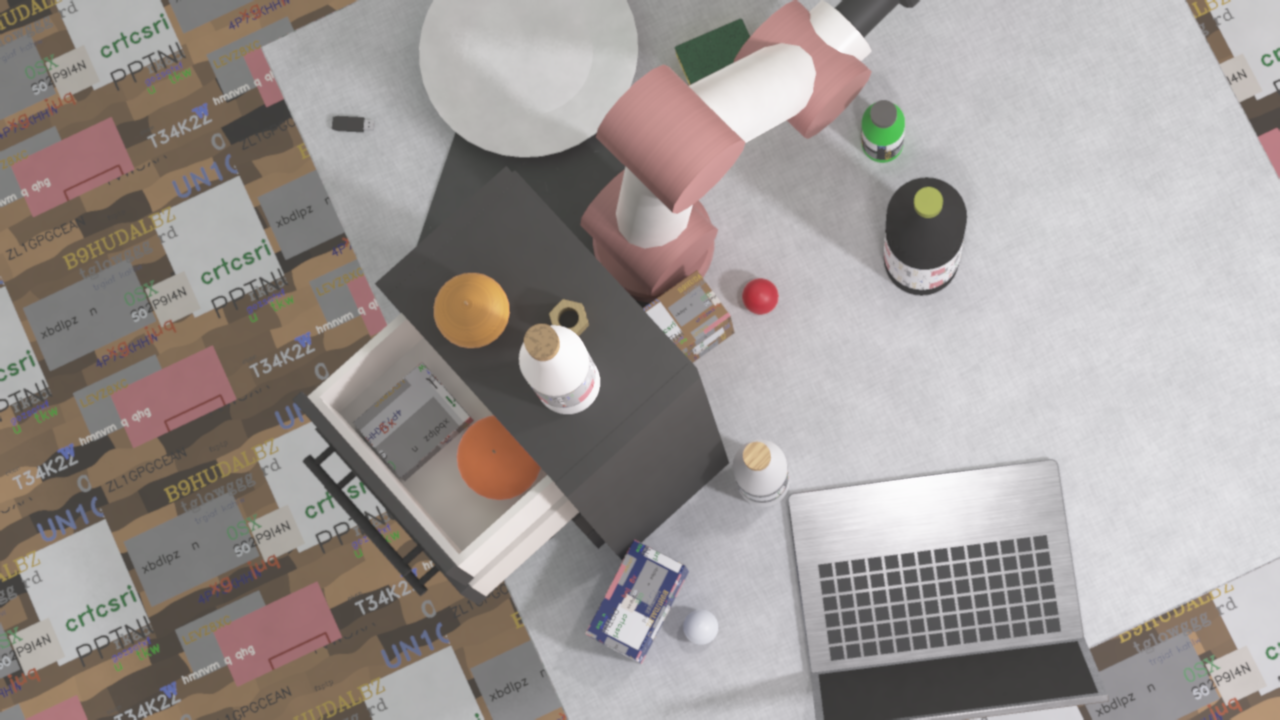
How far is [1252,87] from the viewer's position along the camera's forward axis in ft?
12.991

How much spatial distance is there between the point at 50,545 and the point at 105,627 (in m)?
0.142

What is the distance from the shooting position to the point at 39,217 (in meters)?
4.060

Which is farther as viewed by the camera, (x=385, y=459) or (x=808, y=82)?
(x=808, y=82)

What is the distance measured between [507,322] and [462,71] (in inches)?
30.30

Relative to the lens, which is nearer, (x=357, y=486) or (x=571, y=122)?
(x=571, y=122)

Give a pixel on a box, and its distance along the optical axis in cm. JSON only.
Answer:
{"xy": [692, 316], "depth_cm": 319.2}

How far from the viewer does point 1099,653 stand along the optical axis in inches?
151.52

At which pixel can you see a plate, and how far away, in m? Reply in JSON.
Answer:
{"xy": [527, 69], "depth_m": 3.365}

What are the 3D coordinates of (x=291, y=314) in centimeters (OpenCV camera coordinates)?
(-49.4, -6.5, 400.9)

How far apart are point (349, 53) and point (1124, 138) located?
926mm

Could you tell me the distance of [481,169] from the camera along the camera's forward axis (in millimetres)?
3353

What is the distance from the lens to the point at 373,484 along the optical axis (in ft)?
8.767

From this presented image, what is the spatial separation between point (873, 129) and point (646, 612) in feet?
1.984

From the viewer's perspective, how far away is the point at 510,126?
131.87 inches

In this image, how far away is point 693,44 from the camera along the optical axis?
332.7 cm

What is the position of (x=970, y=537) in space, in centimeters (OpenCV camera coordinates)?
(37.8, 20.3, 323.1)

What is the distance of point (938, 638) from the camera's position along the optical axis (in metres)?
3.214

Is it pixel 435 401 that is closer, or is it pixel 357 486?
pixel 435 401
